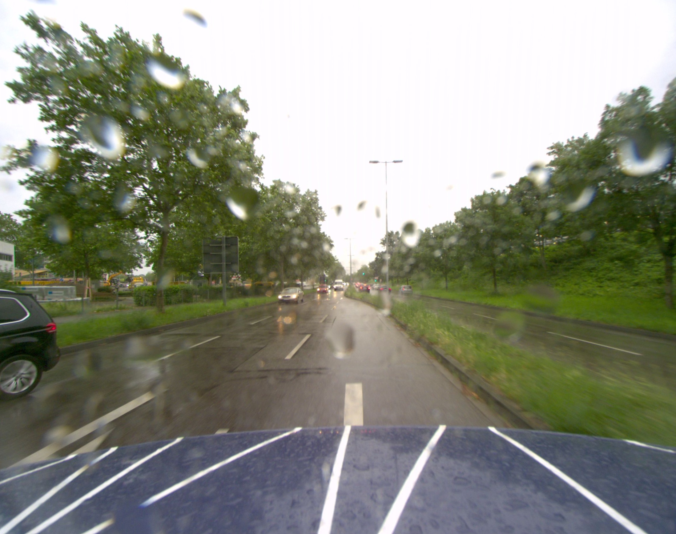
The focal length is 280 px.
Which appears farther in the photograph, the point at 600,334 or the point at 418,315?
the point at 600,334

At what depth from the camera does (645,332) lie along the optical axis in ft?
29.1

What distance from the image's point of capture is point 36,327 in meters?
4.64

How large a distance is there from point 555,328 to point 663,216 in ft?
26.3

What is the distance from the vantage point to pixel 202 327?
12235 millimetres

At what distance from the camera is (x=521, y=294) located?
25.9 m

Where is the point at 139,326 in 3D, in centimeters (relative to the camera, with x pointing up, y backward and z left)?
(-214, -1012, 703)

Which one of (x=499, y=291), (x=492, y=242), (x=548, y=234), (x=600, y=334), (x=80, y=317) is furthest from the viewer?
(x=492, y=242)

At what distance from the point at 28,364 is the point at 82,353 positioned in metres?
3.98

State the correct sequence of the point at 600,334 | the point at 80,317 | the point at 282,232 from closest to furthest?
the point at 80,317 → the point at 600,334 → the point at 282,232

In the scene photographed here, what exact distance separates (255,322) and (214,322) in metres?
3.28

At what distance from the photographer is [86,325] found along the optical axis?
975 centimetres

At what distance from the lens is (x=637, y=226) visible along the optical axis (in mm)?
12048

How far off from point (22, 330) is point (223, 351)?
3709 mm

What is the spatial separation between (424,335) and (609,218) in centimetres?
1190

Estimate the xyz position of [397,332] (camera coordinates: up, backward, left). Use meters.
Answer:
(-2.24, -9.38, -2.04)

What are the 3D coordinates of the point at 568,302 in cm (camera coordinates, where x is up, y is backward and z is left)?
(-228, -1740, -1488)

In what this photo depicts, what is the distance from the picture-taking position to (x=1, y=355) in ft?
13.5

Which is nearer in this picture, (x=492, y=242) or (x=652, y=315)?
(x=652, y=315)

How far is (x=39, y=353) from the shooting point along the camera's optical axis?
4.56m

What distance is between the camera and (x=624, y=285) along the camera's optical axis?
61.3 feet

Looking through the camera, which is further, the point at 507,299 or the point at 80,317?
the point at 507,299

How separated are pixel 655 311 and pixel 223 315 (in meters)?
21.0
